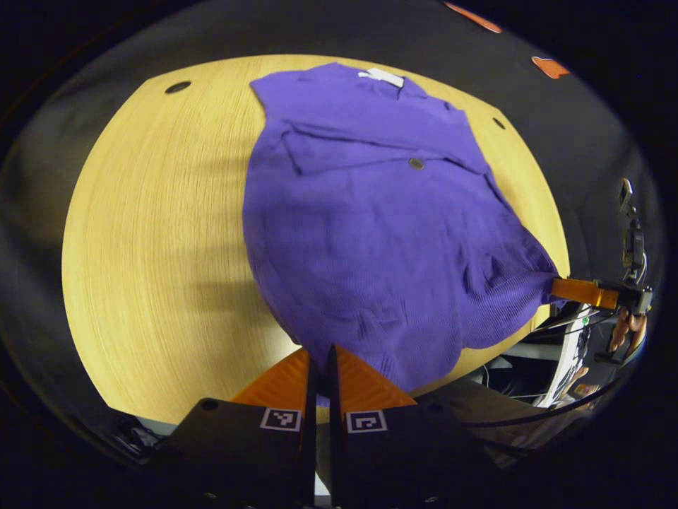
Input: Find the distance between the round light-wood table at pixel [156, 247] and the purple ribbed button-front garment at pixel [382, 233].
Output: ~0.281 meters
Input: Find the distance between the spot at [265, 121] and the spot at [428, 285].
Output: ~0.347 meters
Input: Find the distance between the spot at [352, 358] and the spot at [182, 233].
Output: ~0.229 meters
Input: Find the distance between the spot at [185, 191] and the spot at [205, 167].
Output: ~0.042 meters
